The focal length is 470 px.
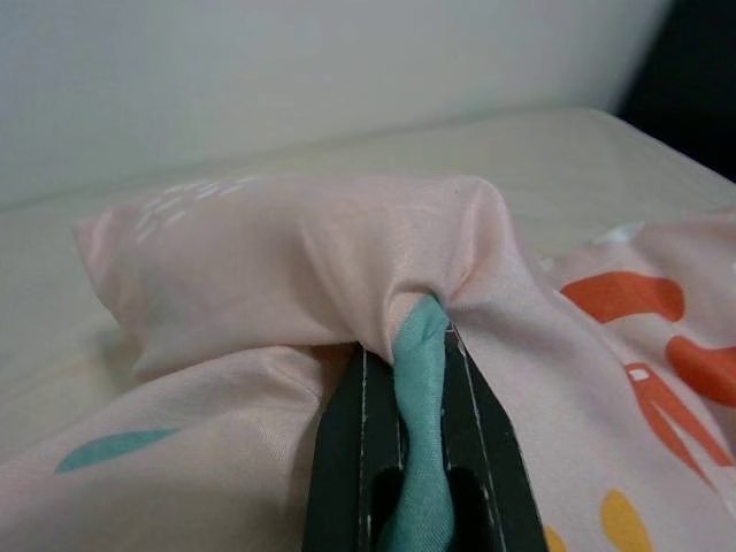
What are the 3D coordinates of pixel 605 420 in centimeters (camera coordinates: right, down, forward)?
(6.0, 3.7, 11.9)

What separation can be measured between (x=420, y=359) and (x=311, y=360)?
30mm

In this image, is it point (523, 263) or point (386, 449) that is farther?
point (523, 263)

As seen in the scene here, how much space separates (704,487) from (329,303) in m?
0.111

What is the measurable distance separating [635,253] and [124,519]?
217 millimetres

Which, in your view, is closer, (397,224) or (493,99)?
(397,224)

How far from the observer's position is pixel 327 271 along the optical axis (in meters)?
0.097

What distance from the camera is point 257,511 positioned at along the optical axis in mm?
84

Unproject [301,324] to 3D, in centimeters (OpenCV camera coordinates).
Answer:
(-1.5, 1.1, 10.1)

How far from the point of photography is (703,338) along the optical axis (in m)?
0.179

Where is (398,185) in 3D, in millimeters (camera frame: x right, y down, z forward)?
(7, -23, 121)

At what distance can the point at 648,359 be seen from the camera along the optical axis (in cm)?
17.7

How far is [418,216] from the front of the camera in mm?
106

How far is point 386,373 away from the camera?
0.081 metres

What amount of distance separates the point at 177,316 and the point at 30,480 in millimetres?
49

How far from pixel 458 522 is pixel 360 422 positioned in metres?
0.020

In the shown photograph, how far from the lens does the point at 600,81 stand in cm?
100.3

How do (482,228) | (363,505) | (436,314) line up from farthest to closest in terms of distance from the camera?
(482,228) > (436,314) > (363,505)

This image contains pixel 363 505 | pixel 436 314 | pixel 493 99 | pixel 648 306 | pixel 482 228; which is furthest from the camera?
pixel 493 99

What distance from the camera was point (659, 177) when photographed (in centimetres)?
82.5

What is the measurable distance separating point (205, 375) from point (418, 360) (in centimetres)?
5.1

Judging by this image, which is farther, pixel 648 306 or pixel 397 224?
pixel 648 306

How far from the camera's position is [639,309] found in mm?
189
